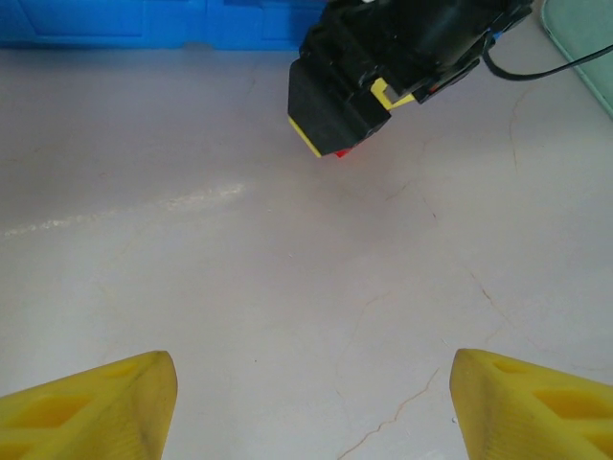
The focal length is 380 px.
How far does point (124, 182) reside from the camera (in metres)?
0.248

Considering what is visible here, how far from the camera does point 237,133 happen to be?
291 millimetres

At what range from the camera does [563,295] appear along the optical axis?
321mm

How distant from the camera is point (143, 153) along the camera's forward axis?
0.856 feet

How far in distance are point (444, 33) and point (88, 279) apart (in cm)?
23.2

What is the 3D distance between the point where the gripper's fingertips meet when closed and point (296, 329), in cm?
15.1

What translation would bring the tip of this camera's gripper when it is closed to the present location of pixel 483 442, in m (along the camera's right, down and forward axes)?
(0.036, 0.010, -0.015)

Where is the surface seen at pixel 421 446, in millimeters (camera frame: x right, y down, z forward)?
(72, 136, 234)

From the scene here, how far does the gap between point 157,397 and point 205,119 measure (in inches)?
9.49

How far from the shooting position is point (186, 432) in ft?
0.658

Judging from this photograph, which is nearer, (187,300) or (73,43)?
(187,300)

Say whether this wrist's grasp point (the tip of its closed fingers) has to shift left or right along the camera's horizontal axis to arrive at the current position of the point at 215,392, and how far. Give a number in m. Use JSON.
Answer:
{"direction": "left", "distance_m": 0.053}

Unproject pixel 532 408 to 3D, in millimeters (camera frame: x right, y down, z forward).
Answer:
(38, 30, 63)

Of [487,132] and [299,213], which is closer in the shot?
[299,213]

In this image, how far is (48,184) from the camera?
233 millimetres

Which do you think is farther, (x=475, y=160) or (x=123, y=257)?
(x=475, y=160)

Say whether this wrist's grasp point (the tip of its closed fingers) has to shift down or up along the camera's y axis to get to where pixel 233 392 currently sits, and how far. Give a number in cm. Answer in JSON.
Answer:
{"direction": "down", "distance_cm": 5.9}

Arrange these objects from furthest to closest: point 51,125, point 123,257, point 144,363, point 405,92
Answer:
point 51,125, point 123,257, point 405,92, point 144,363

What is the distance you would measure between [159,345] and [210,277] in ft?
0.162

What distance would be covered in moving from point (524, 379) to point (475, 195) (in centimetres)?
29.4

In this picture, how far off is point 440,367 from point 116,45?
329mm

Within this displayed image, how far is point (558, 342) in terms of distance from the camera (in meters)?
0.298

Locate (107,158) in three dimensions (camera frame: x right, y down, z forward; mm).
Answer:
(-134, -48, 252)

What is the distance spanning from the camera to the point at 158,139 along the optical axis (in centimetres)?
26.9

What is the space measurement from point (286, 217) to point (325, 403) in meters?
0.126

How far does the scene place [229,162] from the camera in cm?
27.8

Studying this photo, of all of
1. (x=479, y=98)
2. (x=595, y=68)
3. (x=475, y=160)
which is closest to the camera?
(x=475, y=160)
